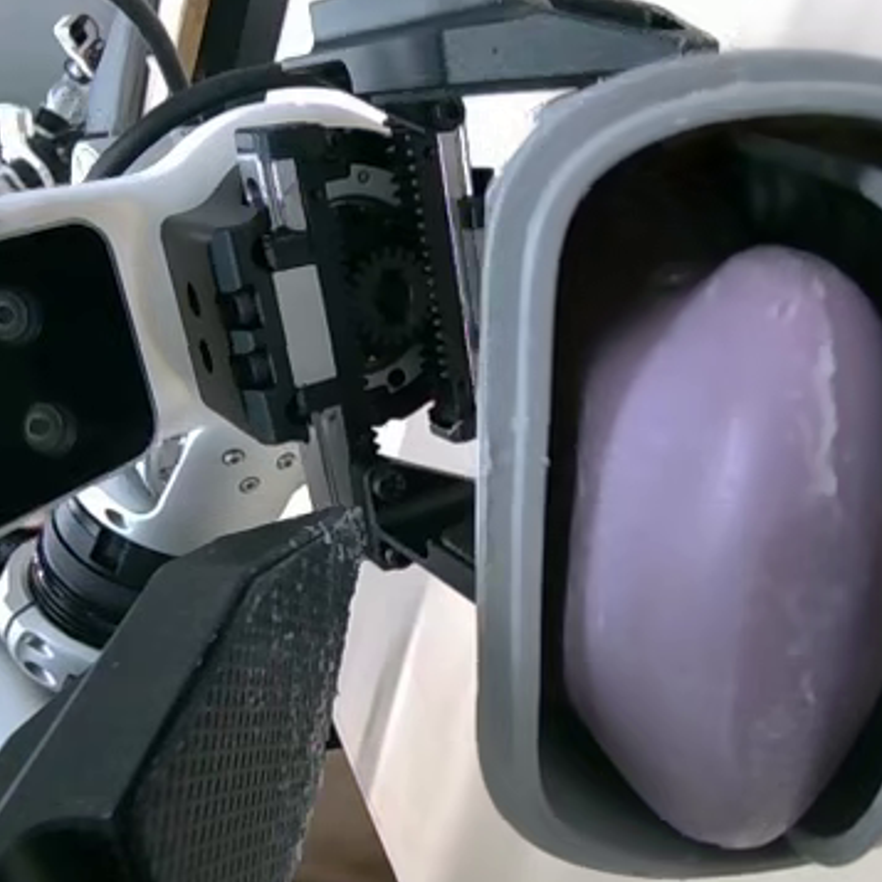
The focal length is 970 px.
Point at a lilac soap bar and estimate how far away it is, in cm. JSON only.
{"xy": [749, 512], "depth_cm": 6.3}
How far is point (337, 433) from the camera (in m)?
0.162
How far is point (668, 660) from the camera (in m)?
0.067
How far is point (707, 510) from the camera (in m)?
0.064
